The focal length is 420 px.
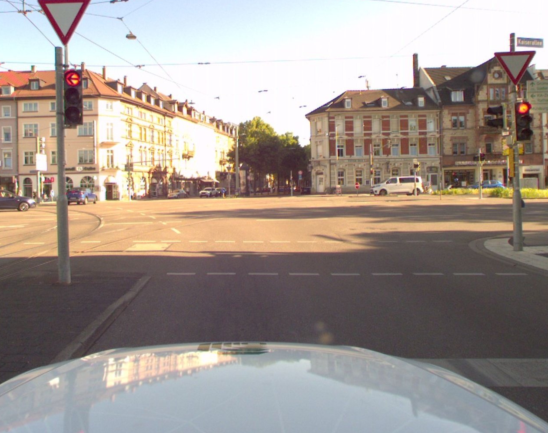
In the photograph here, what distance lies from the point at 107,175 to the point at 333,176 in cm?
3111

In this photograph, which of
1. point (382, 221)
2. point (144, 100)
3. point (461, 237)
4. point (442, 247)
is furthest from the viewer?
point (144, 100)

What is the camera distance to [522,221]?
16.0 metres

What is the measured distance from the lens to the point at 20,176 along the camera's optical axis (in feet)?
178

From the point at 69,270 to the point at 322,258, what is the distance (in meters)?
4.72

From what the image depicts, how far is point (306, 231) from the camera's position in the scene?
1315cm

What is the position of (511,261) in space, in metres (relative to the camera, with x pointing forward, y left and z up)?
(8.67, -4.43, -0.79)

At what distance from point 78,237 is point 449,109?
190 ft

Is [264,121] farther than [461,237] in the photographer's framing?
Yes

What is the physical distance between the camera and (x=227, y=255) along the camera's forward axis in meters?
8.62

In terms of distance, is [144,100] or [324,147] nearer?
[324,147]

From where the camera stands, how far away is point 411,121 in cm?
5929

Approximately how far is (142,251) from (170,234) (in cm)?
329

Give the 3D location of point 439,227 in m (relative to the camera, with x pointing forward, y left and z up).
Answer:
(14.40, -5.22, -0.28)

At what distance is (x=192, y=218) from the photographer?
1739cm

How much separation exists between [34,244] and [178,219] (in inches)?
293

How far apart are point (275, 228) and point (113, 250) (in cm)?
583

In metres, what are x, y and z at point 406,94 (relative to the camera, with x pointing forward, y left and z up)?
(61.94, -18.70, 17.45)

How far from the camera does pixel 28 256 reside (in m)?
8.47

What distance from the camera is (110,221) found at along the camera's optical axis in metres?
16.5

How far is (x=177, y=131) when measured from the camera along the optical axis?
75.7 m

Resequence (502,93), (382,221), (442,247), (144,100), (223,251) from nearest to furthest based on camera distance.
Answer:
(223,251) < (442,247) < (382,221) < (502,93) < (144,100)
